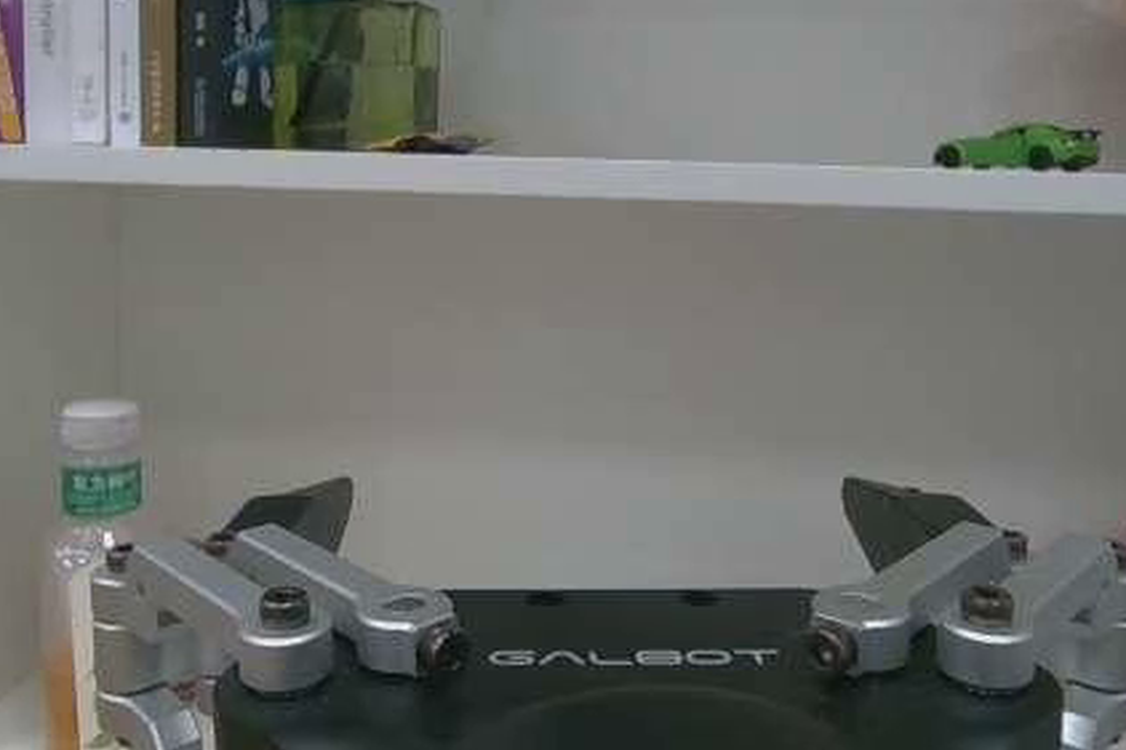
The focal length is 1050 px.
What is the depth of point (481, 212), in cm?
73.9
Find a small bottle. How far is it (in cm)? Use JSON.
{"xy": [94, 492], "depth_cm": 56.1}
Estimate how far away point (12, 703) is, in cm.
64.5
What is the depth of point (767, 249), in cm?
72.0
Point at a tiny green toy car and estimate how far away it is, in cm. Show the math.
Location: (1017, 148)
Edges: (938, 144), (1100, 149)
Size in pixels = √((1100 - 938)² + (149 - 144)²) = 162 px
Actual size ≈ 7.9 cm
Distance from the camera = focal length · actual size / size in pixels = 1050 · 7.9 / 162 = 51.2 cm
